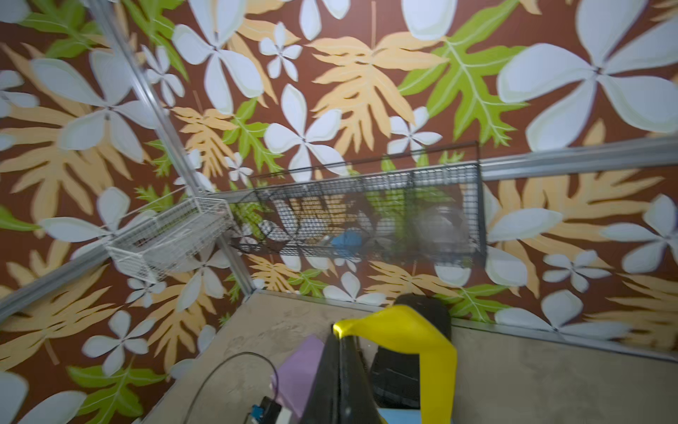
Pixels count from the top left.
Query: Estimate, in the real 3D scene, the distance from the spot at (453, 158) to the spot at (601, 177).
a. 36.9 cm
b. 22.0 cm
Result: b.
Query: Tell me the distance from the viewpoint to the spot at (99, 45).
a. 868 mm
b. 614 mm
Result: b.
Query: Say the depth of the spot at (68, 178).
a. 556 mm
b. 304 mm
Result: a.
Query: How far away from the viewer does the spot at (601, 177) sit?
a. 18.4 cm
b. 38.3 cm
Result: b.
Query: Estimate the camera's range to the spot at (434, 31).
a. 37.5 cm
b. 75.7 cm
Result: a.
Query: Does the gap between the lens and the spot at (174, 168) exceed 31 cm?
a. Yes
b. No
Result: a.
